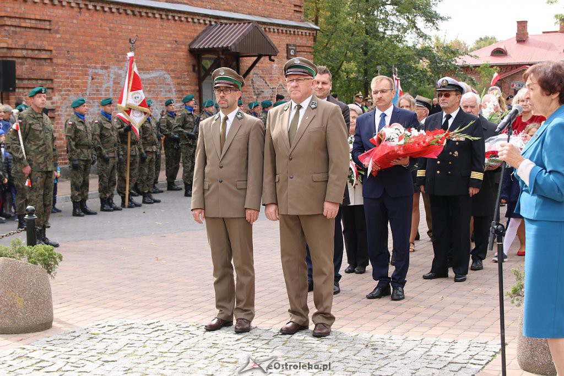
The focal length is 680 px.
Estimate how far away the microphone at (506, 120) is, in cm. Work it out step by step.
Edge pixels: (520, 105), (496, 133)
True size across the line of sight ≈ 23.7 cm
Size in the image = √((520 − 496)² + (133 − 105)²) = 37 px
Depth = focal length × true size / size in the image = 680 × 23.7 / 37 = 435.6 cm
